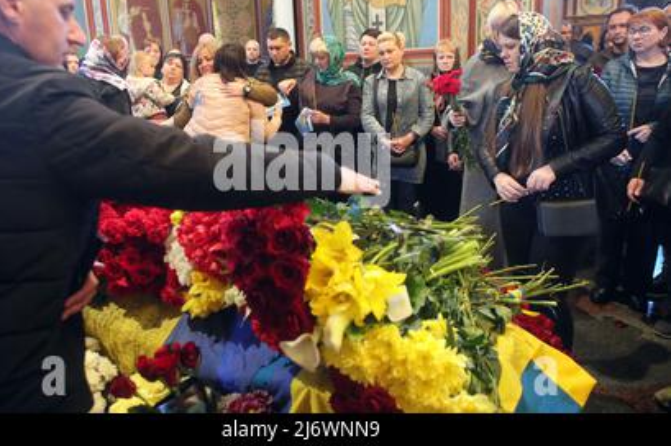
The estimated depth of the spot at pixel 653,35 from the camera is 11.6 ft.
The actual distance between the black handbag near 568,209 and the ukrainian flag near 312,392 is close to 4.4 ft.
The camera depth at the black handbag near 568,209 is 8.5 ft.
Measured from the camera, the farther of the ukrainian flag near 312,392 and the spot at pixel 668,359 is the spot at pixel 668,359.
The spot at pixel 328,181 is at a depth of 5.1 ft.
